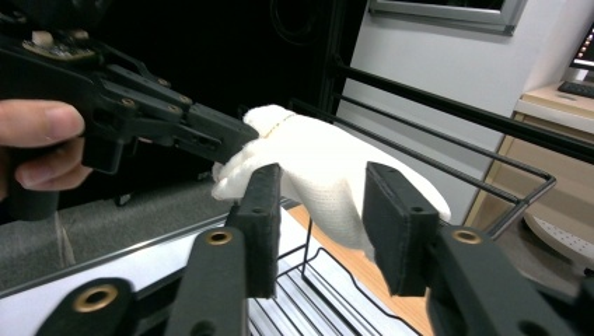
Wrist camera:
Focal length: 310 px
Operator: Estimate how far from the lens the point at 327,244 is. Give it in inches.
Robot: About 20.0 in.
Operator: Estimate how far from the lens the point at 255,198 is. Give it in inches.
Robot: About 3.3 in.
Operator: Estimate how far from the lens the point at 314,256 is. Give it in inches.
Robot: About 18.0 in.
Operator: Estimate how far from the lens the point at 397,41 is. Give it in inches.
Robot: About 53.9 in.
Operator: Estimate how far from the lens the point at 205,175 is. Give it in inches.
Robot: About 67.3 in.
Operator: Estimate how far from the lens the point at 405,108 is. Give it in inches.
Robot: About 56.4 in.
